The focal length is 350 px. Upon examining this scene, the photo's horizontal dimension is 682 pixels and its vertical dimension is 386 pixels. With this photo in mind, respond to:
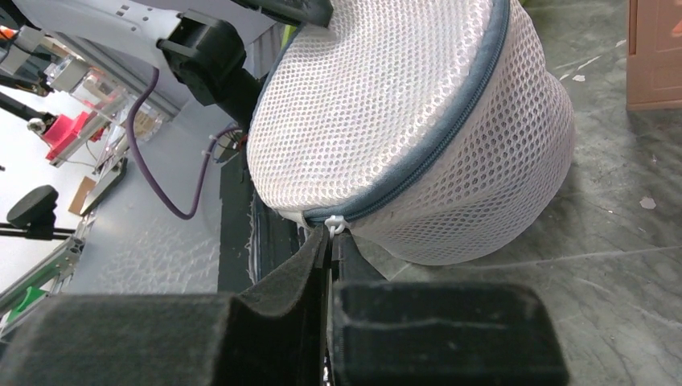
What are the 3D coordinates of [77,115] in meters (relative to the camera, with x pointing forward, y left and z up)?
(1.232, 0.963, 0.271)

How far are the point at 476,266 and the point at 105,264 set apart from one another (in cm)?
57.8

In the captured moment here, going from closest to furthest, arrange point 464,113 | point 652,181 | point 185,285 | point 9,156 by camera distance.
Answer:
point 464,113, point 652,181, point 185,285, point 9,156

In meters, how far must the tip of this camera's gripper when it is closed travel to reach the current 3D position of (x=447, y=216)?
0.053

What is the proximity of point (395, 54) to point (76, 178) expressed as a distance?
9.288ft

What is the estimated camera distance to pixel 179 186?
1.797 feet

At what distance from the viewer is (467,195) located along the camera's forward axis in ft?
0.474

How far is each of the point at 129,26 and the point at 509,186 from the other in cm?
44.8

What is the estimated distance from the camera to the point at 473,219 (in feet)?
0.536

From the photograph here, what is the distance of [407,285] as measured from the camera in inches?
1.38

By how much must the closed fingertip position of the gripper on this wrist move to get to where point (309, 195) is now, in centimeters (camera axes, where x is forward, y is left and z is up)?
(0.2, 1.1, 1.7)

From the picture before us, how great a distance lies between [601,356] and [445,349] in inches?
7.76

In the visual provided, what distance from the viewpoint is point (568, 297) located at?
0.192 meters

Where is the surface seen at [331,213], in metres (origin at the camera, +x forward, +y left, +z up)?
(0.141, 0.006, -0.009)

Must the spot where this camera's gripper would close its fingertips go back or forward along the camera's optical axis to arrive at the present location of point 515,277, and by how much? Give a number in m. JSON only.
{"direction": "forward", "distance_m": 0.064}

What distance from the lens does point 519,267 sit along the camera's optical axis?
0.703 feet

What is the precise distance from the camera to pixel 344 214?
0.454 feet

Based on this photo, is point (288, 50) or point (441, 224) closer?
point (441, 224)

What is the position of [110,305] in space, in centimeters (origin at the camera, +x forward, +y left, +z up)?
(3.3, 2.2, -1.1)

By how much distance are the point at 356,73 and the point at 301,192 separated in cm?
6.7

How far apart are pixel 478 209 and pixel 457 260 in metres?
0.051

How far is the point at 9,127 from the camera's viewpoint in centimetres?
222.5

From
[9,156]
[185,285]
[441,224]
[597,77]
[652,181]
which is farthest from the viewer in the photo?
[9,156]

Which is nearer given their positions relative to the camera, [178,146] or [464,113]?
[464,113]

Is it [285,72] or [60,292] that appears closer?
[285,72]

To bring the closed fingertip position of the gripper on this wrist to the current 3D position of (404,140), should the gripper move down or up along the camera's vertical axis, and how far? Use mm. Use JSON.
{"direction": "up", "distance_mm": 38}

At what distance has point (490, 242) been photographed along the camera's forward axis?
183 millimetres
